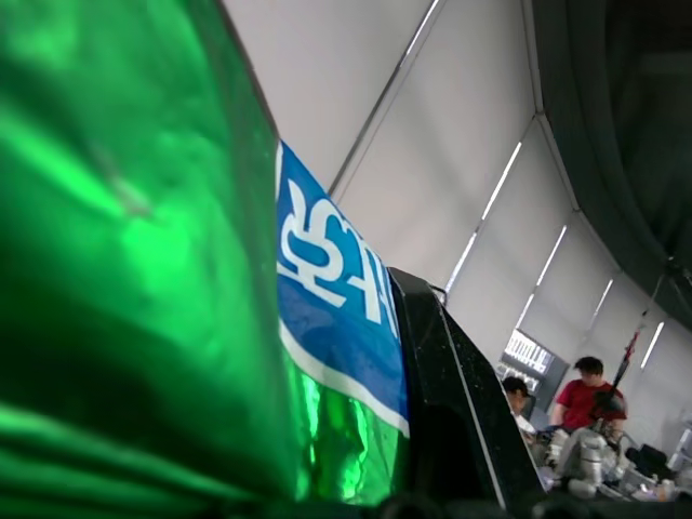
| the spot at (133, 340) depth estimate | 59 millimeters. |
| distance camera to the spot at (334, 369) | 74 millimeters. |
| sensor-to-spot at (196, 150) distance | 69 millimeters. |
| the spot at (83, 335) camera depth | 56 millimeters. |
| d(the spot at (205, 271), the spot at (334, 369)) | 27 millimeters. |
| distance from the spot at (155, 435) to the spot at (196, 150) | 44 millimeters. |
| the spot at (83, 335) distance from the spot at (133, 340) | 6 millimeters. |
